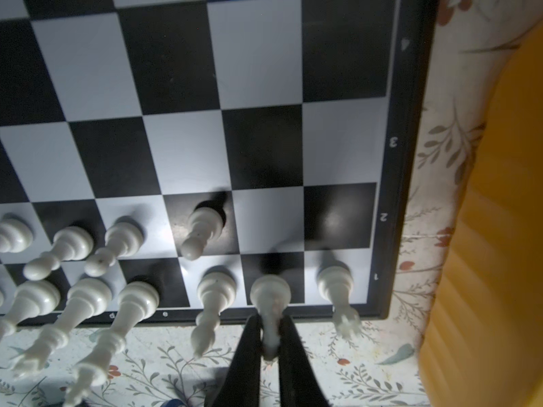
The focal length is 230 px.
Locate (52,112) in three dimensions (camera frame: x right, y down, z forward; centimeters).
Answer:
(-8.8, -3.4, 9.1)

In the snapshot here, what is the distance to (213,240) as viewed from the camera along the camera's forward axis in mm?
105

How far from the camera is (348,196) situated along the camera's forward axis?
101 millimetres

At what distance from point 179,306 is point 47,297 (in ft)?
0.220

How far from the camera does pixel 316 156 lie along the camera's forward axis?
9.5 centimetres

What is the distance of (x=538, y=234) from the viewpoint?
0.073 m

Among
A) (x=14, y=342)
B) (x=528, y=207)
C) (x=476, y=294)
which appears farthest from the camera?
(x=14, y=342)

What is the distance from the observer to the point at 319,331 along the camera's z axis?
0.512 ft

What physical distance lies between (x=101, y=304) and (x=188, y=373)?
0.096m

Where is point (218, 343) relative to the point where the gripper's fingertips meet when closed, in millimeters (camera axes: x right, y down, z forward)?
(-37, 44, 68)

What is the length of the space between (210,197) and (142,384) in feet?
0.582

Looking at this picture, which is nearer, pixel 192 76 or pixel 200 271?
pixel 192 76

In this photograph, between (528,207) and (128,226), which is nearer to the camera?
(528,207)

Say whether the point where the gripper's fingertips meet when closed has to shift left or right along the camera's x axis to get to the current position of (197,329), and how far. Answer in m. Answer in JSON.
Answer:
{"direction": "left", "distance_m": 0.031}

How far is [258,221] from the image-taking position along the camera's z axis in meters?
0.107

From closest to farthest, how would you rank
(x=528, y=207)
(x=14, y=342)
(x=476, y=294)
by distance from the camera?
(x=528, y=207)
(x=476, y=294)
(x=14, y=342)

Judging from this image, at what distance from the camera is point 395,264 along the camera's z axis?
0.376ft

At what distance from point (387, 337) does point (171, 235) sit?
15.2cm

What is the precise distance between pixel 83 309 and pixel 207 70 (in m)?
0.121

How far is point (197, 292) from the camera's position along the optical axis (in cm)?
11.7

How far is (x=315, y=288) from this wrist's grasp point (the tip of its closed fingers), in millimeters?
35

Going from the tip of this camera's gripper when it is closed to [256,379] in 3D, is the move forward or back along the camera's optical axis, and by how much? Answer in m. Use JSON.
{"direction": "back", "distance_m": 0.028}

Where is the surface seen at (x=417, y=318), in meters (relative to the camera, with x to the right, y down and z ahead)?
(0.094, 0.069, 0.149)

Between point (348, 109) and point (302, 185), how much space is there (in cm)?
3.3

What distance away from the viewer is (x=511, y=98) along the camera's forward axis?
84mm

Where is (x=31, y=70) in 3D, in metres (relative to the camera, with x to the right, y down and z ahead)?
(-0.091, -0.047, 0.085)
